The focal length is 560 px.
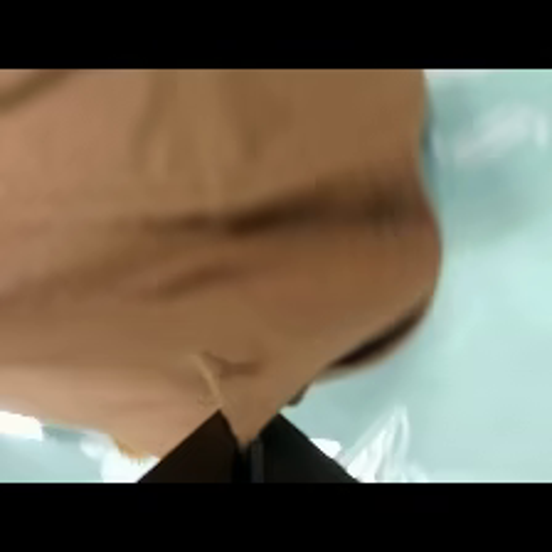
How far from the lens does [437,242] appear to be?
21.0 centimetres

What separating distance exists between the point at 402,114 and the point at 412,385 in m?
0.11

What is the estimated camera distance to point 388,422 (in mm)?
243

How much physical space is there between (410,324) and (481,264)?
0.04m

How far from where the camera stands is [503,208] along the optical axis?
7.36 inches

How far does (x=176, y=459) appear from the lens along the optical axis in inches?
5.67

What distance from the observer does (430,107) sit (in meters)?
0.19

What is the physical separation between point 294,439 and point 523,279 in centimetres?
9.8

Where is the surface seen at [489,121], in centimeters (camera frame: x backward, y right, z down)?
(-18.1, 8.0, -5.9)

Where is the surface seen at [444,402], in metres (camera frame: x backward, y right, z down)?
(-0.224, 0.081, 0.038)

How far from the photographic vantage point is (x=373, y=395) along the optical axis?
244 mm

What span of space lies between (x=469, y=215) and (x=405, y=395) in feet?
0.26

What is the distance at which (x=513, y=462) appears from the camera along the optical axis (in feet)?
0.71

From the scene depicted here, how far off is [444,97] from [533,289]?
0.07 metres

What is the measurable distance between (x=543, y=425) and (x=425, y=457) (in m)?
0.05

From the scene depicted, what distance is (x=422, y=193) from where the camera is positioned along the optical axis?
206mm

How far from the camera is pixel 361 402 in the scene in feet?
0.82

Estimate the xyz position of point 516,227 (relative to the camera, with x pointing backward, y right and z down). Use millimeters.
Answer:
(-187, 91, -26)
